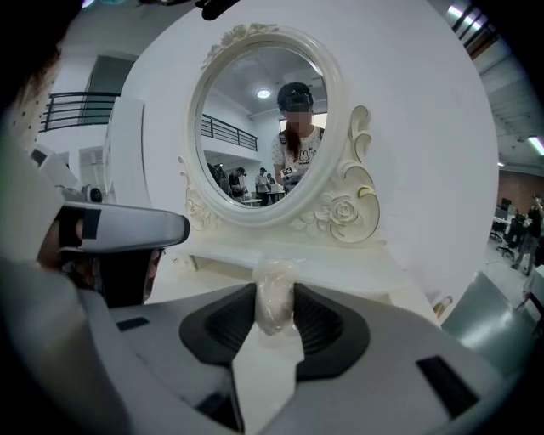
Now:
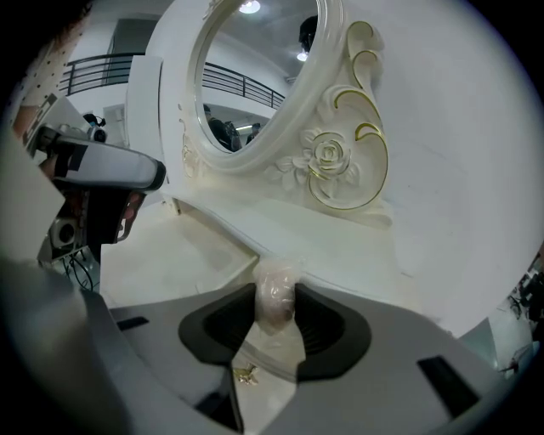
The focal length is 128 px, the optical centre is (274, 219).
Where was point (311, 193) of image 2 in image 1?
[332, 235]
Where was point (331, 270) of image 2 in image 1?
[369, 281]
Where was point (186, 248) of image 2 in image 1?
hidden
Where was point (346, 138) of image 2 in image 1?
[352, 197]
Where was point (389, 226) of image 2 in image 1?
[385, 244]
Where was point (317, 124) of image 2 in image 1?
[331, 188]
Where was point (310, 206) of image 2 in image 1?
[332, 244]
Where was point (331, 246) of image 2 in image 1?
[360, 268]
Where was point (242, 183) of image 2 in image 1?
[266, 234]
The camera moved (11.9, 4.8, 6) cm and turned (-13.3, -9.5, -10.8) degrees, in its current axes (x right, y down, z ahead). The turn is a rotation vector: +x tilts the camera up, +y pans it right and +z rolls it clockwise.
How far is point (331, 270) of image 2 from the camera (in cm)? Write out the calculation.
Same point in image 1: (369, 281)
Lens distortion: too large to triangulate
Depth by eye: about 11.5 cm
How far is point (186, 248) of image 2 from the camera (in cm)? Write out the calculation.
Same point in image 1: hidden, so can't triangulate
Depth by eye: about 25.9 cm
